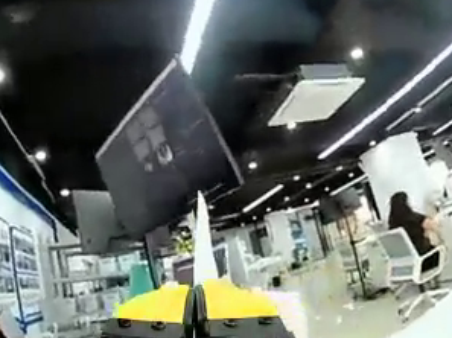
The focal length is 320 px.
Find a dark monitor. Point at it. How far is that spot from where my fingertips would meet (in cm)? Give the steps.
Where the fingertips would meet: at (219, 270), depth ≈ 12.8 cm
Dark monitor: at (166, 154), depth ≈ 87.8 cm
Forward = object depth − fingertip depth = 87.8 − 12.8 = 75.0 cm
Right of the fingertips ≈ -8.4 cm
Down from the fingertips ≈ -1.5 cm
Total distance = √(forward² + right² + down²) = √(75.0² + (-8.4)² + (-1.5)²) = 75.5 cm
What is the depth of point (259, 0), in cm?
242.0
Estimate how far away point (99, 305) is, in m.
4.148
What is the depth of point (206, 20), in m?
2.034
